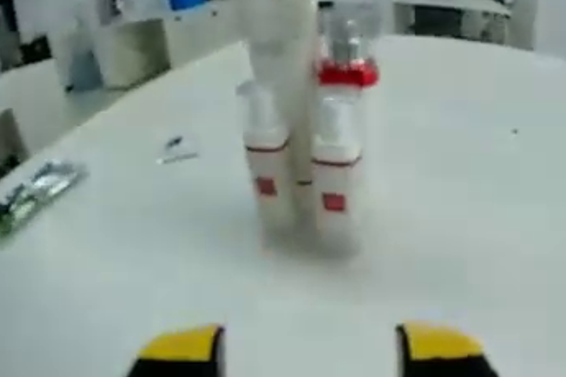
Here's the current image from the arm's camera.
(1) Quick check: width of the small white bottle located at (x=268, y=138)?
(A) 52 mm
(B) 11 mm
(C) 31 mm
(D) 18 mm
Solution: C
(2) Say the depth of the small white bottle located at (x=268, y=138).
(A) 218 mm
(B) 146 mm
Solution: A
